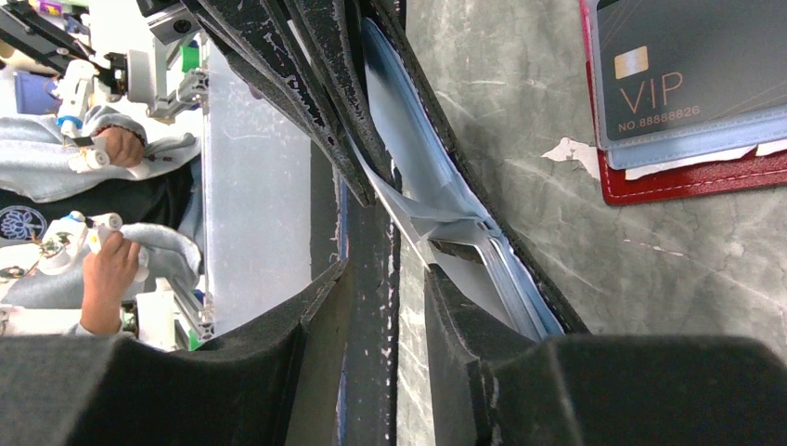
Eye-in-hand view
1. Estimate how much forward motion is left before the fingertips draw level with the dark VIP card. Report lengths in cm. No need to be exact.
4
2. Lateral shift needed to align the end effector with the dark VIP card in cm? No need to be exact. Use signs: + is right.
10
